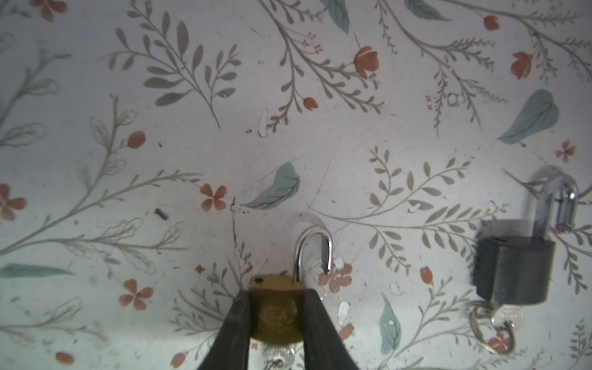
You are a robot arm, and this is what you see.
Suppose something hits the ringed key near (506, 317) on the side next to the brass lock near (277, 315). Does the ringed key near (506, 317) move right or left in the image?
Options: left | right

right

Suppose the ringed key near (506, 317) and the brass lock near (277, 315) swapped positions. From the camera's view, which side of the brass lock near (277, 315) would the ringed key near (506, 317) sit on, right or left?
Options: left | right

left

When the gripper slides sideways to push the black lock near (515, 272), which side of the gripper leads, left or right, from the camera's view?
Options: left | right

right

